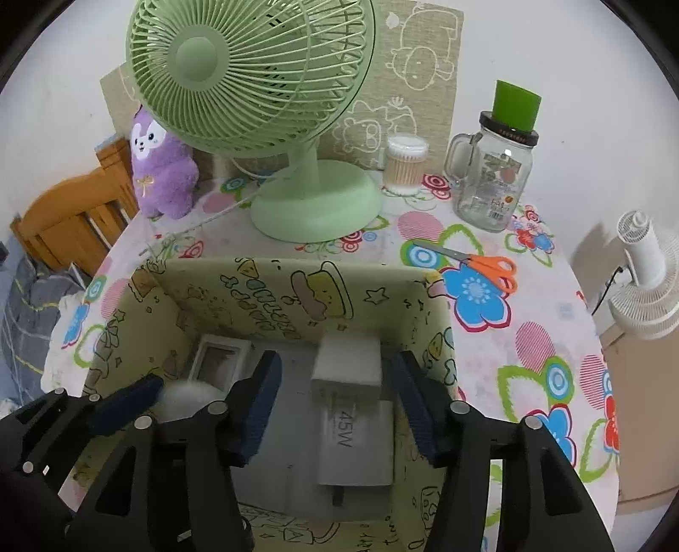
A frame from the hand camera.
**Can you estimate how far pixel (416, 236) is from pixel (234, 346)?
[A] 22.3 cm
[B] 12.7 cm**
A

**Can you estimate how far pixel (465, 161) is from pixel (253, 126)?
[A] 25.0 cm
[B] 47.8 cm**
A

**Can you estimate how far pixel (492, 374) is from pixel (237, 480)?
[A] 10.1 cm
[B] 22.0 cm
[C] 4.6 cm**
B

